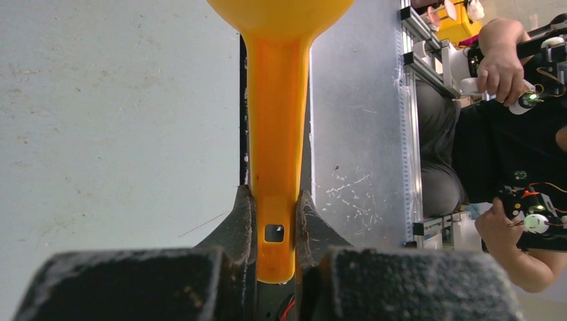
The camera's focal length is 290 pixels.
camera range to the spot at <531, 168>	79 centimeters
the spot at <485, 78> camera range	74 centimeters
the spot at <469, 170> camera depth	90 centimeters
